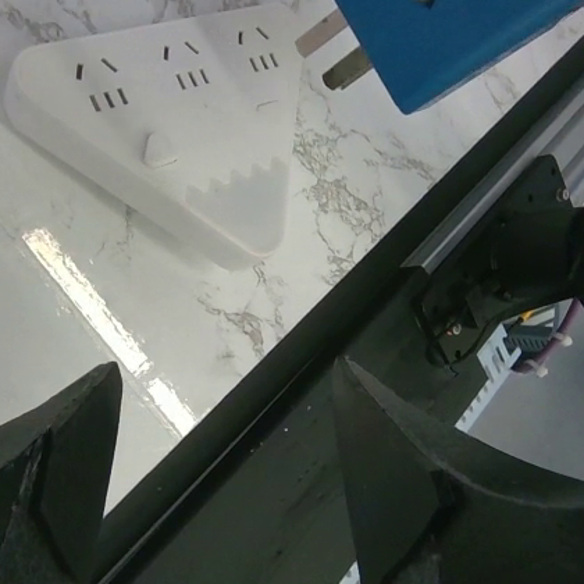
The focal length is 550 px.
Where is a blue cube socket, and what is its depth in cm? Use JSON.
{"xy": [431, 28], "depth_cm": 13.9}
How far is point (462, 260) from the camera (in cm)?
38.7
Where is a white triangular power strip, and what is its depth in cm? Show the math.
Position in the image: (174, 111)
Edges: (143, 28), (180, 237)
Span in the image = sqrt((180 - 143)**2 + (237 - 28)**2) = 212 px
Real span ~ 9.2 cm
Distance from the camera = focal length * real span / span in the image = 550 * 9.2 / 212 = 23.9 cm
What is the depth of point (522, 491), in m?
0.066
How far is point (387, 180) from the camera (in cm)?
35.8
